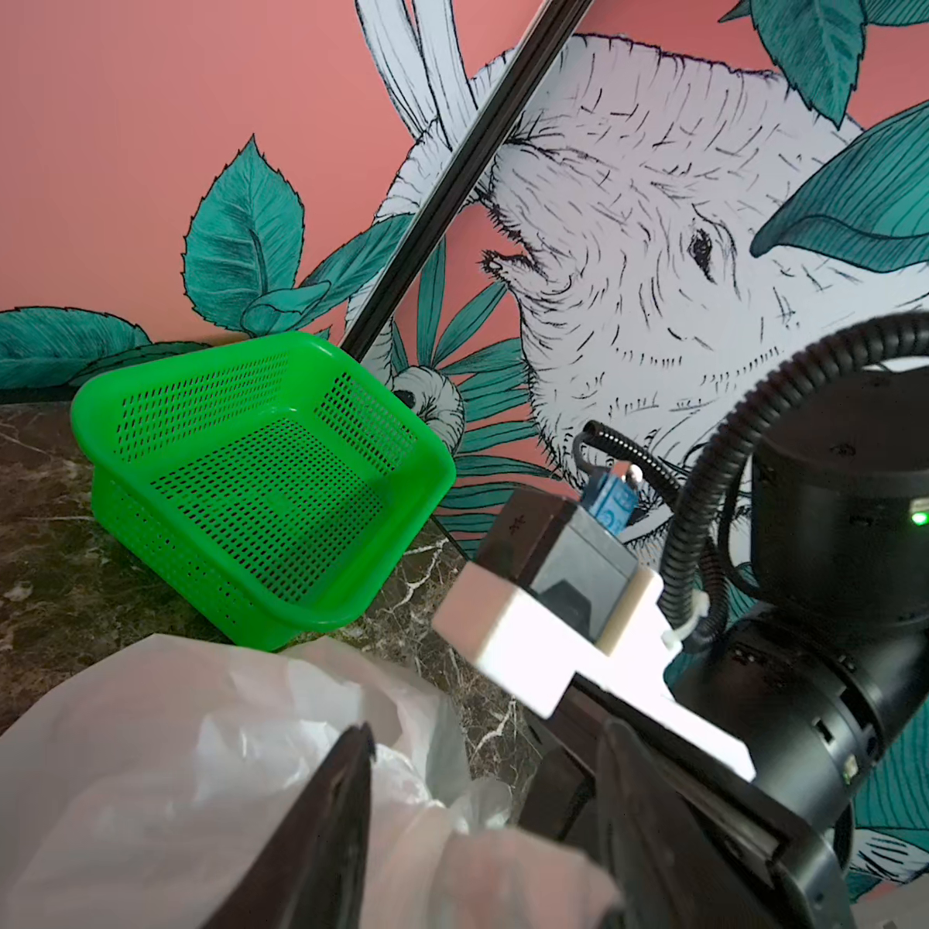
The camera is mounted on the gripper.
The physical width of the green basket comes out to 26.8 cm.
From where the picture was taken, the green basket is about 58.7 cm away.
